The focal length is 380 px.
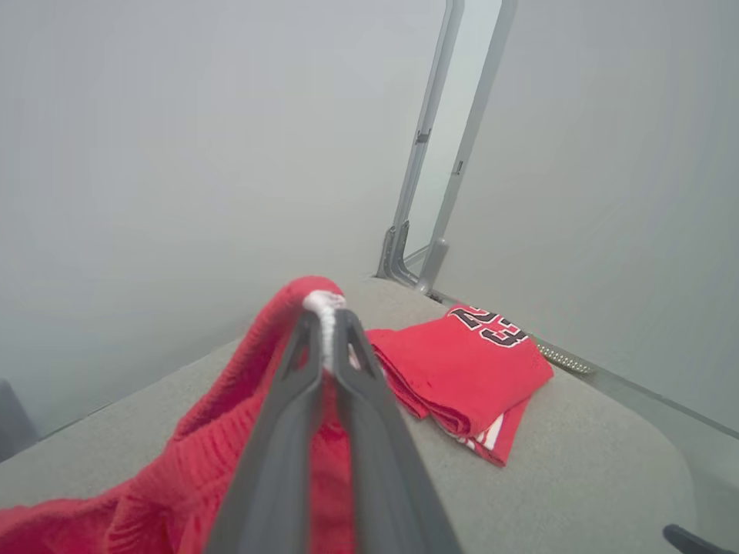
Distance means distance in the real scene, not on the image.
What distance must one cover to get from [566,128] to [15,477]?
0.848 meters

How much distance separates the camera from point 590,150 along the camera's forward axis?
0.665m

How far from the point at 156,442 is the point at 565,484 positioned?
0.391 metres

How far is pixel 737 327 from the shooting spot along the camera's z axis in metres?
0.634

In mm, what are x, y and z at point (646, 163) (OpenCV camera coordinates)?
(428, -176, 625)

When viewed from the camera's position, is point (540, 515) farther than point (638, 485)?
No

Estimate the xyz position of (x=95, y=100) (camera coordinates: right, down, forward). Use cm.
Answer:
(-25.3, -16.5, 32.8)

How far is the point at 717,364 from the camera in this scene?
2.194ft

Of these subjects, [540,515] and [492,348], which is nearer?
[540,515]

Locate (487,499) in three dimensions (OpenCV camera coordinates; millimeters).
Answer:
(105, 199, 337)

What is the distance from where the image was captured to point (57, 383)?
15.85 inches

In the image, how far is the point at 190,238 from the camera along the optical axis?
471 mm

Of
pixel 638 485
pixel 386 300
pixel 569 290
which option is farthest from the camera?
pixel 569 290

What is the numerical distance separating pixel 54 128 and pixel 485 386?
1.608ft

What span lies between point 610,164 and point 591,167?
2.8cm

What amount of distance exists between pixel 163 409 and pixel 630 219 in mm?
750

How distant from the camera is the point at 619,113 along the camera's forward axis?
0.625 m

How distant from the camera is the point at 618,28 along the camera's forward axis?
593 mm

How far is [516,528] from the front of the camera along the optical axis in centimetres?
32.3

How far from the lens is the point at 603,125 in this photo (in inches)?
25.28

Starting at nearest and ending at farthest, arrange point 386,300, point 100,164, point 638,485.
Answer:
point 100,164, point 638,485, point 386,300

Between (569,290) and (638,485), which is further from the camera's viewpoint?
(569,290)

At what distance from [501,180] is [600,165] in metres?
0.164
